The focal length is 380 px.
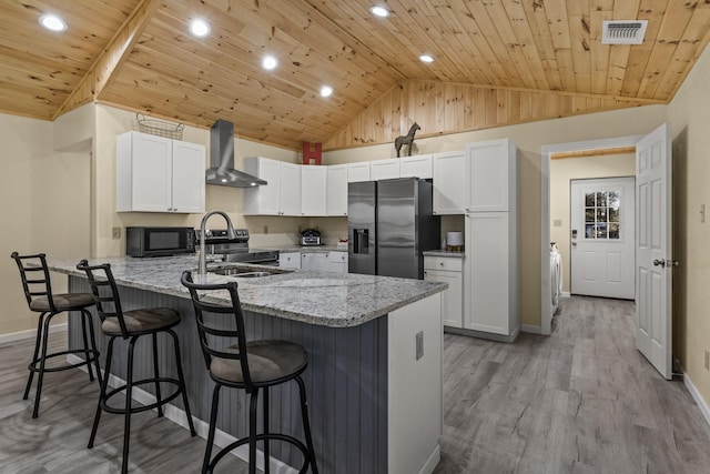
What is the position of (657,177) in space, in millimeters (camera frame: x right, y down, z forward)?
(2551, -506, 3227)

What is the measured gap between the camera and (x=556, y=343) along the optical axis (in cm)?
407

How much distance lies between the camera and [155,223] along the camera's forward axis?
171 inches

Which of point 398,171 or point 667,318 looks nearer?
point 667,318

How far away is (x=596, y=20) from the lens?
252cm

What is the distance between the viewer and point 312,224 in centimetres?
638

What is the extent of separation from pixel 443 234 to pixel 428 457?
3.42 metres

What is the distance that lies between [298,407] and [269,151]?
15.0 ft

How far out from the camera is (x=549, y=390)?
292 centimetres

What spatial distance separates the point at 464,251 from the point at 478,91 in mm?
2045

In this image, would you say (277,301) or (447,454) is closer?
(277,301)

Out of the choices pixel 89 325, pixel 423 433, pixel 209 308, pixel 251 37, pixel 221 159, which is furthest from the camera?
pixel 221 159

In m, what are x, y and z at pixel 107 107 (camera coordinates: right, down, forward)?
(-2.53, -1.32, 3.90)

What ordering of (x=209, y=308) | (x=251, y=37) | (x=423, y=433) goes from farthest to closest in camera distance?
1. (x=251, y=37)
2. (x=423, y=433)
3. (x=209, y=308)

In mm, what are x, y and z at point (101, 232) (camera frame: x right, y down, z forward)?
(-2569, -45, 3875)

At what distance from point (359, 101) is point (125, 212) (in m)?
3.38

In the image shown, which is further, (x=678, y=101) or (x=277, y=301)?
(x=678, y=101)

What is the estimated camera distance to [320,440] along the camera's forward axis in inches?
68.9

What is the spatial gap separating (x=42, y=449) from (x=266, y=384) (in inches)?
69.2

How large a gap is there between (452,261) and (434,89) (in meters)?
2.39

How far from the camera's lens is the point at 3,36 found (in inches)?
123

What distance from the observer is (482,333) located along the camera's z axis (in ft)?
13.9

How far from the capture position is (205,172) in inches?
177
